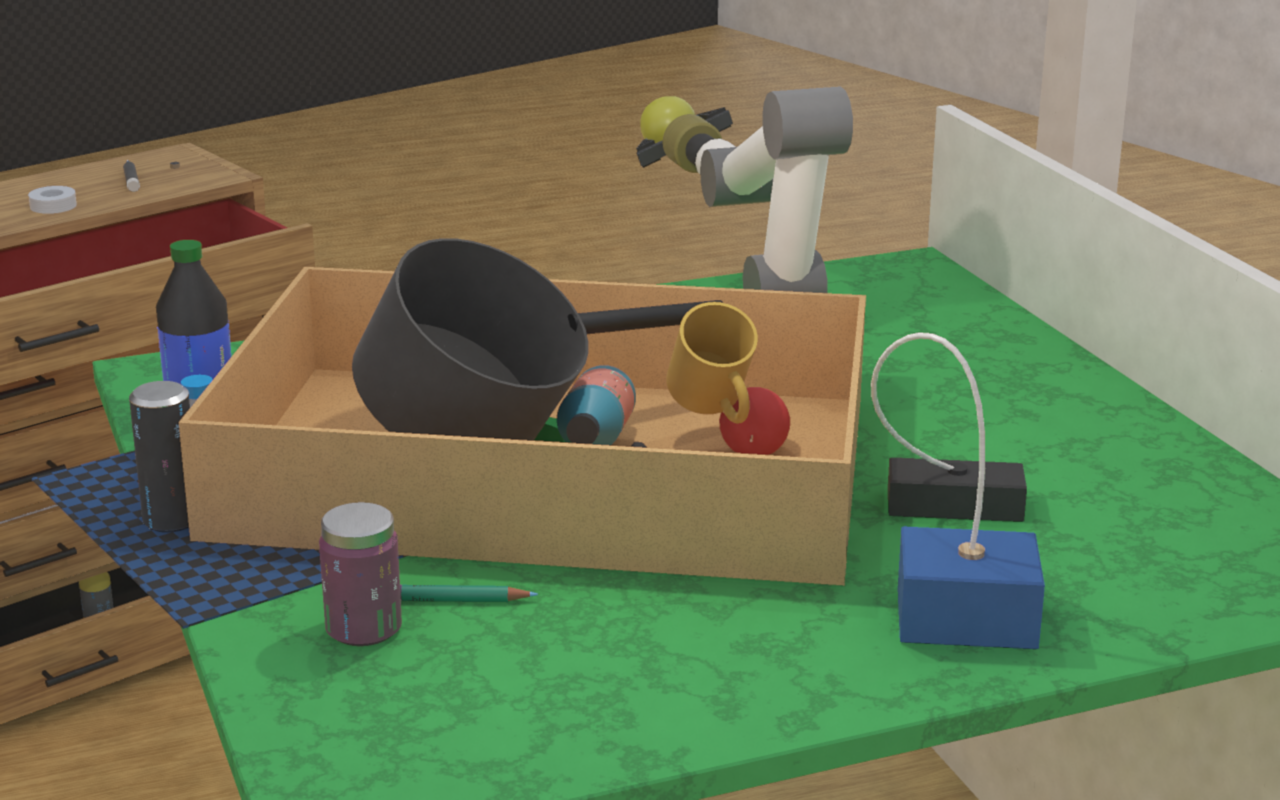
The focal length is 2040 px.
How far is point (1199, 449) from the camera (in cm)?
206.6
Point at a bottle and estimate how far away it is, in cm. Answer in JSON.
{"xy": [596, 407], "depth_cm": 194.6}
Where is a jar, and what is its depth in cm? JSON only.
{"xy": [360, 574], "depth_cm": 167.9}
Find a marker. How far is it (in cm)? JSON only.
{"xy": [462, 593], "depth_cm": 177.4}
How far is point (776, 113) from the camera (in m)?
2.074
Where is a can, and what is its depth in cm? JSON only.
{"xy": [160, 453], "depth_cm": 185.4}
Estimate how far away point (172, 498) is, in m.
1.874
